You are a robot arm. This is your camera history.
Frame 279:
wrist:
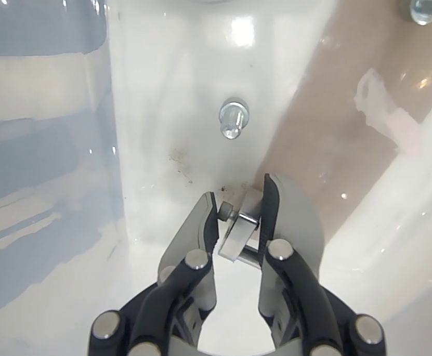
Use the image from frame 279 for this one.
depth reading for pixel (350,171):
0.125 m
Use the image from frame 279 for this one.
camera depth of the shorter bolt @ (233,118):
0.112 m
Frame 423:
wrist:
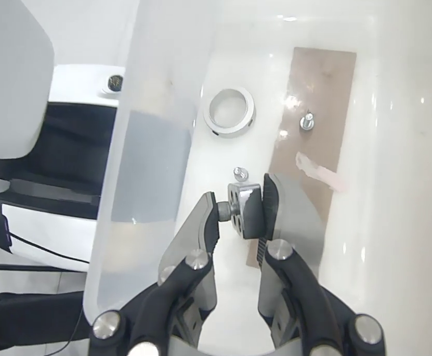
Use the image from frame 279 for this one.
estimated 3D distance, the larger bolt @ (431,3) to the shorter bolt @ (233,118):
0.078 m
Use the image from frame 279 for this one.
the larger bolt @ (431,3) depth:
0.075 m
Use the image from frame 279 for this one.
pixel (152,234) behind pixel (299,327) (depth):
0.098 m
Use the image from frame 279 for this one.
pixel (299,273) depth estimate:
0.076 m
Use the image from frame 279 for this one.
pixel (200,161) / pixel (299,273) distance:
0.073 m
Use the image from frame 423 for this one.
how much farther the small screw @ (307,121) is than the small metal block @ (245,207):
0.098 m
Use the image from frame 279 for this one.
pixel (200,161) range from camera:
0.127 m
